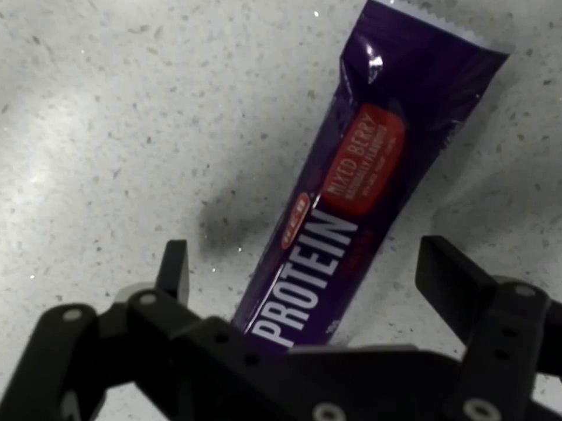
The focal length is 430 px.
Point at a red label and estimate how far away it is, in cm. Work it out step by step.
Location: (368, 170)
Opposite edges: (340, 211), (390, 111)
Size in the image = √((390 - 340)² + (211 - 111)²) = 112 px
True size ≈ 3.6 cm
Distance = focal length · true size / size in the image = 430 · 3.6 / 112 = 13.8 cm
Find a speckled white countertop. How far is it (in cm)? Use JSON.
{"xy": [19, 116], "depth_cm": 15.9}
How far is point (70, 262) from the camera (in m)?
0.180
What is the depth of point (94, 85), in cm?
15.4
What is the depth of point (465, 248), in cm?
16.8
